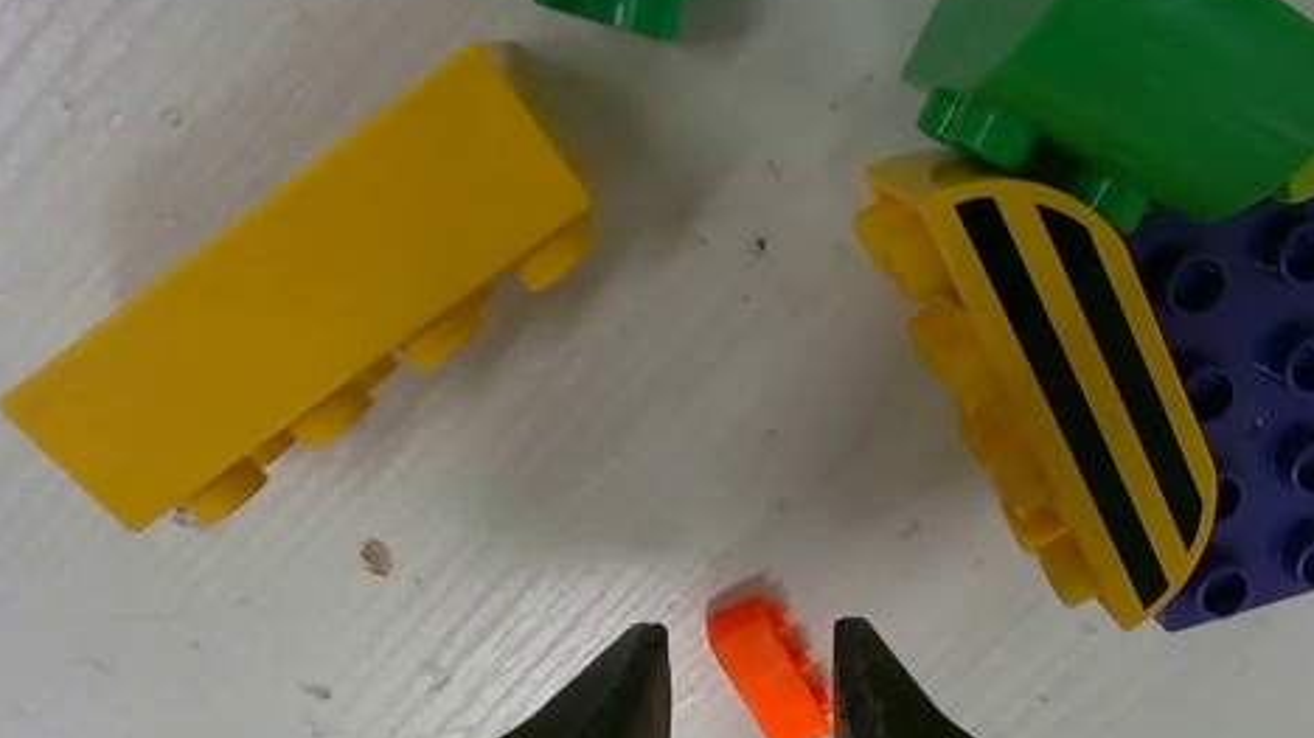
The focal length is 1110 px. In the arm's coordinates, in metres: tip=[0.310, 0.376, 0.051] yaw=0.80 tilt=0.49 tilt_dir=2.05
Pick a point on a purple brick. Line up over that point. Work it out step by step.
Purple brick: pixel (1248, 287)
Where the gripper would land: (731, 577)
Gap right in the picture ~ 0.071 m
Gap up in the picture ~ 0.044 m
Picture right, in the arm's axes = (cos(yaw), sin(yaw)) = (cos(0.80), sin(0.80)) = (0.697, 0.717)
Picture up, in the arm's axes = (-sin(yaw), cos(yaw)) = (-0.717, 0.697)
Move = gap right * picture right + gap up * picture up = 0.071 * (0.697, 0.717) + 0.044 * (-0.717, 0.697) = (0.018, 0.082) m
Target = tip + move = (0.310, 0.376) + (0.018, 0.082) = (0.328, 0.458) m
Distance to move = sqrt(0.018**2 + 0.082**2) = 0.084 m
Lined up already (within 0.02 m)? 0.084 >= 0.02, so no
